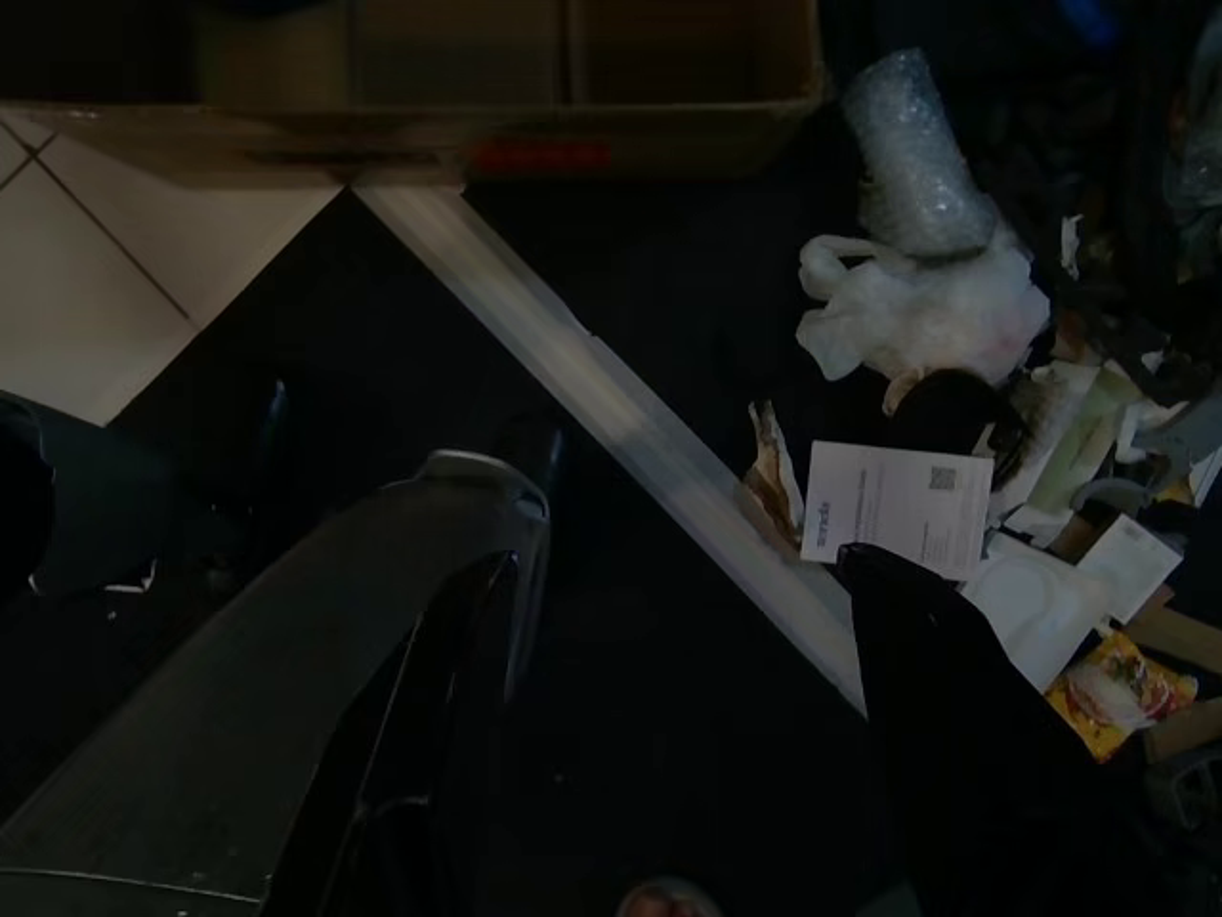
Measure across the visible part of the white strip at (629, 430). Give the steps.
Real size ≈ 5.9 cm
Edges: (609, 451), (659, 402)
Size in pixels = √((659 − 609)² + (451 − 402)²) = 70 px
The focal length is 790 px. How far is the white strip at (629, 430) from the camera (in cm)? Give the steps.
Depth = focal length × real size / size in pixels = 790 × 5.9 / 70 = 66.6 cm
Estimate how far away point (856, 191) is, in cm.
63.7
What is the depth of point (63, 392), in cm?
65.9
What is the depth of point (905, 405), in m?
0.628
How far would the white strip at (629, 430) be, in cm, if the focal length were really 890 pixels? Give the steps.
Depth = focal length × real size / size in pixels = 890 × 5.9 / 70 = 75.0 cm
